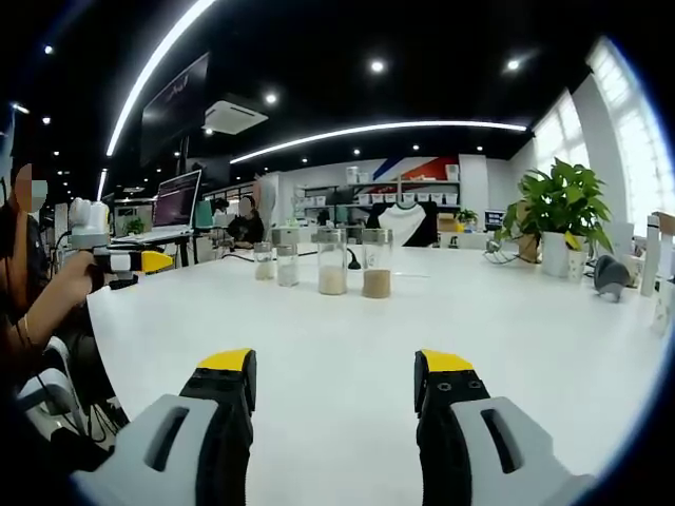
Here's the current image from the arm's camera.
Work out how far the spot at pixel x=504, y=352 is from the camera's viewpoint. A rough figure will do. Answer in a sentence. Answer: Relative to the camera, the spot at pixel x=504, y=352 sits at a depth of 0.18 m.
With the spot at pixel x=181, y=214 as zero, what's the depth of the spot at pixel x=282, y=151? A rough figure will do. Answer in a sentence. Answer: From the viewpoint, the spot at pixel x=282, y=151 is farther than the spot at pixel x=181, y=214 by approximately 4.46 m.
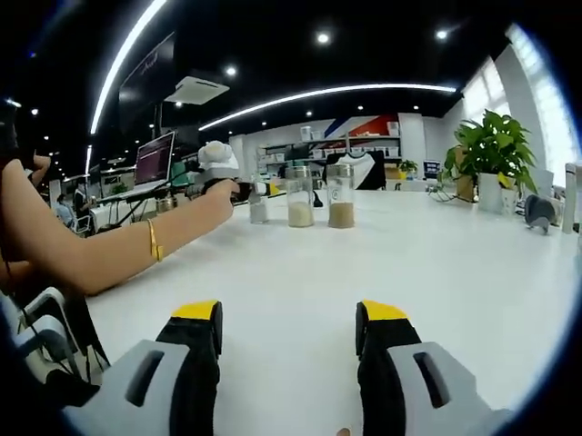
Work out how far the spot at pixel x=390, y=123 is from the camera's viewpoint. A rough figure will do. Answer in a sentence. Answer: Relative to the camera, the spot at pixel x=390, y=123 sits at a depth of 4.03 m.
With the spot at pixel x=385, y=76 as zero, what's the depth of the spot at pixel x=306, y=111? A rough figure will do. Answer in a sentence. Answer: From the viewpoint, the spot at pixel x=306, y=111 is farther than the spot at pixel x=385, y=76 by approximately 2.14 m.
